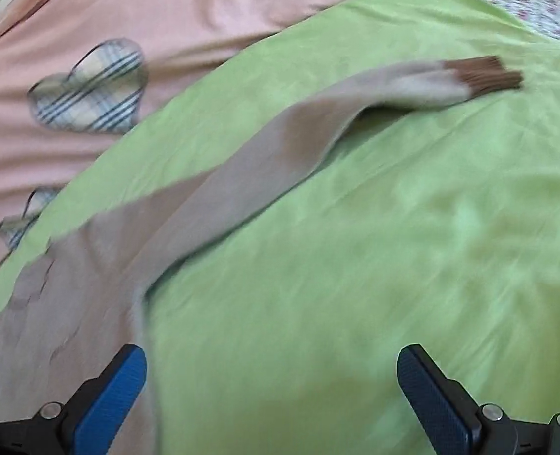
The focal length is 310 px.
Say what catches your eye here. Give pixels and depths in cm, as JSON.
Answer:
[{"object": "brown cuff", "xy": [484, 77], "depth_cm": 19.4}, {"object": "green sheet", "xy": [422, 255], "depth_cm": 14.1}, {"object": "sweater", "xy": [85, 299], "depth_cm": 28.7}]

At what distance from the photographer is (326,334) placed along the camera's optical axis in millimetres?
140

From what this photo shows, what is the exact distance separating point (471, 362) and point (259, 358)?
0.340 feet

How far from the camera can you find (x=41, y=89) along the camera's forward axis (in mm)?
336

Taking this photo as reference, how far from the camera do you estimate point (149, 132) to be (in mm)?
408

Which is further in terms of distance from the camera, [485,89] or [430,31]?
[430,31]

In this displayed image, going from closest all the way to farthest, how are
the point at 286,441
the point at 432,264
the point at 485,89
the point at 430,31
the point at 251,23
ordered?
1. the point at 286,441
2. the point at 432,264
3. the point at 485,89
4. the point at 430,31
5. the point at 251,23

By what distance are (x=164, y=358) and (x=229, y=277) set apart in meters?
0.071

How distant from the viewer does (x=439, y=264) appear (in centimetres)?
13.3

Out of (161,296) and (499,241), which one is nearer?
(499,241)

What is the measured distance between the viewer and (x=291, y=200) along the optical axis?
21.3 centimetres

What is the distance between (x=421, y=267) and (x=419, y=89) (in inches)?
5.56

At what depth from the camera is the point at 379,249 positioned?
0.156 meters

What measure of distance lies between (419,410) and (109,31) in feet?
1.764

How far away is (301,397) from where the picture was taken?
0.124 metres

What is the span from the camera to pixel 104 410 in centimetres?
6.5

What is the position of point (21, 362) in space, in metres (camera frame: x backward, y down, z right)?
(-0.267, 0.170, -0.348)

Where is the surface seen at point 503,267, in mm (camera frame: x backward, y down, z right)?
(-114, 16, 105)
